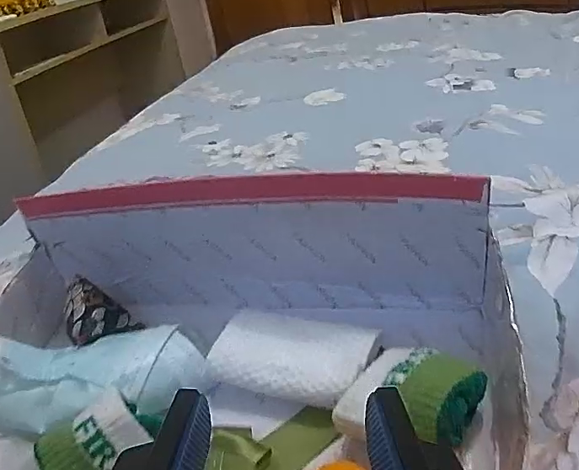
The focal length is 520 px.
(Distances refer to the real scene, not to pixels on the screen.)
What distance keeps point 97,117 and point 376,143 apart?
1.932 metres

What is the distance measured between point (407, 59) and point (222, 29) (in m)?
2.902

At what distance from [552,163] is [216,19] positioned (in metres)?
3.366

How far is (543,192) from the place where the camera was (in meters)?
0.349

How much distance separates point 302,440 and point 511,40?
91.1 centimetres

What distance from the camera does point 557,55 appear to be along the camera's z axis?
74.6cm

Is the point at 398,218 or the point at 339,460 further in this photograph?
the point at 398,218

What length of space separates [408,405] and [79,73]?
2128 mm

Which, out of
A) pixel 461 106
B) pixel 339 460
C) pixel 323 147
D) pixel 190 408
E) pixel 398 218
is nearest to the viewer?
pixel 190 408

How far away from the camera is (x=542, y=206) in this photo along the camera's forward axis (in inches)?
12.66

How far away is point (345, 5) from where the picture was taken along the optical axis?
3041 mm

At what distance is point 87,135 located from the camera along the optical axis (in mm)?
2089

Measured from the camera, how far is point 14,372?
9.32 inches

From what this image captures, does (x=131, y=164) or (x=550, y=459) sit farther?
(x=131, y=164)

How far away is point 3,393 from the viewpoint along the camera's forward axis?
234 millimetres

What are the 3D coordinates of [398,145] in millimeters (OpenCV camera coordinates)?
(101, -85, 475)

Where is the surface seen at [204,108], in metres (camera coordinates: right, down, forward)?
(-0.123, -0.185, 0.733)

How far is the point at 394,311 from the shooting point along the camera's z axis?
0.917ft

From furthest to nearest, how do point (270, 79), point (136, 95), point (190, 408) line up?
point (136, 95)
point (270, 79)
point (190, 408)

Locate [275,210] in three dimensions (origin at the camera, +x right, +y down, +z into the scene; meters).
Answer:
(-0.007, -0.012, 0.257)

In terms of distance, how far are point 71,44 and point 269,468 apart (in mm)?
1792

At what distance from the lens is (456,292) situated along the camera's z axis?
0.262 m
